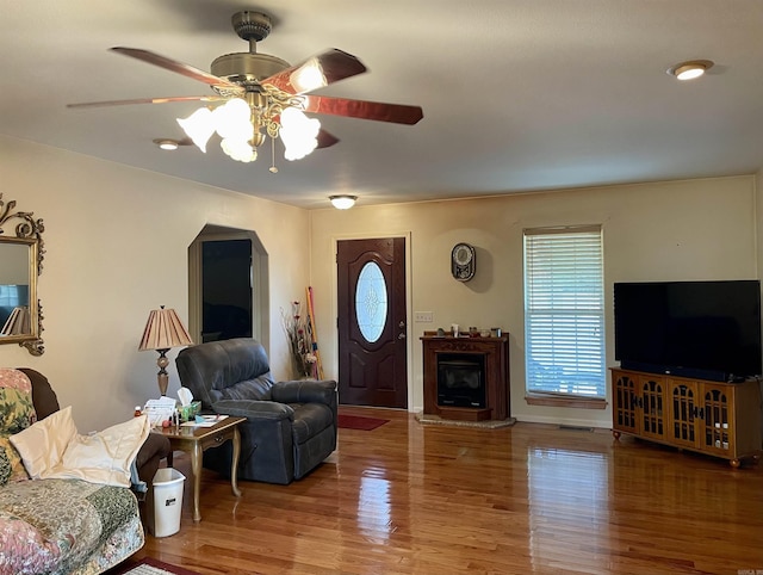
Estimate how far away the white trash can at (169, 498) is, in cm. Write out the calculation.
Edges: (169, 467), (169, 536)
Real span ≈ 39.1 cm
Span in pixels = 536 - 467 = 69 px
Focal length ≈ 550 px
Depth = focal length · real span / span in pixels = 550 · 39.1 / 69 = 311.7 cm
